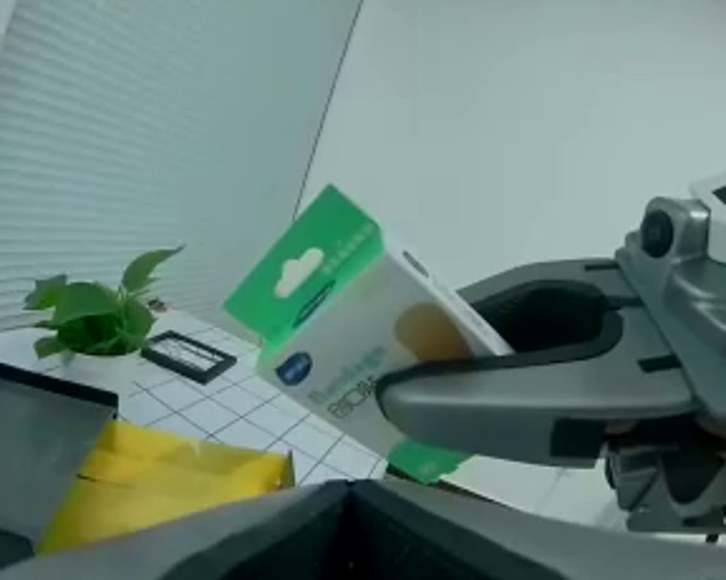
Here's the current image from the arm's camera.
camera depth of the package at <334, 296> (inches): 4.8
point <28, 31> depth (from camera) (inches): 15.2
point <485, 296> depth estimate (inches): 6.7
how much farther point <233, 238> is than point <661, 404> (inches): 39.7
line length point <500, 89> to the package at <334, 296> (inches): 55.2
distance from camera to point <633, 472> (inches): 4.7
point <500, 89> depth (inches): 48.3
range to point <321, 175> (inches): 54.8
